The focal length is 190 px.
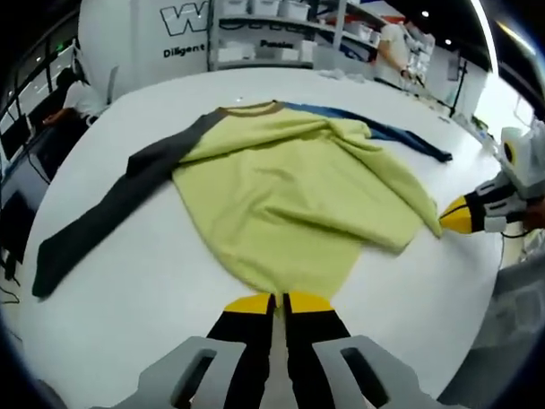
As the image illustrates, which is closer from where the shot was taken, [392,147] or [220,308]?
[220,308]

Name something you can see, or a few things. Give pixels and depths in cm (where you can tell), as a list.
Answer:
- smooth white table (148, 288): 11.4 cm
- background shelves (277, 26)

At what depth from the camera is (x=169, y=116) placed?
331mm

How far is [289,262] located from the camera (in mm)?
138

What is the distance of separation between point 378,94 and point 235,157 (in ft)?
2.77

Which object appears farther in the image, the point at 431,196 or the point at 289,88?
the point at 289,88

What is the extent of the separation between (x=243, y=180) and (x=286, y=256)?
0.09 metres

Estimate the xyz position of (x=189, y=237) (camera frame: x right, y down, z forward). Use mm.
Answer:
(-70, 27, 149)

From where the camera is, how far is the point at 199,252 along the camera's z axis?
0.14 m

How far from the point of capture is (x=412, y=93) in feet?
4.07

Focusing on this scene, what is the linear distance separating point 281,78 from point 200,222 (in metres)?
0.69

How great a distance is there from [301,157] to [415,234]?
0.16 meters

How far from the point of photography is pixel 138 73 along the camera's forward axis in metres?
1.47

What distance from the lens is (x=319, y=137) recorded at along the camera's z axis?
269 mm

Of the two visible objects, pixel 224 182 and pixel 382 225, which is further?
pixel 224 182

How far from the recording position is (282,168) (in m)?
0.21

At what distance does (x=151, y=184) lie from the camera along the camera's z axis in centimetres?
17.7

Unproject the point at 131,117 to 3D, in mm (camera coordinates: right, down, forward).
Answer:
(-371, -230, 358)
